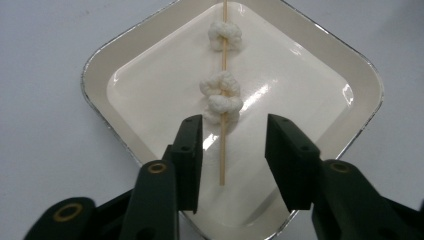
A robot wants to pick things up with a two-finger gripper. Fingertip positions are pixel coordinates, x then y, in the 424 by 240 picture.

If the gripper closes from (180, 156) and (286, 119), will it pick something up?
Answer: No

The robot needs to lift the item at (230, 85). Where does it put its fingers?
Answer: [[167, 119], [268, 85]]

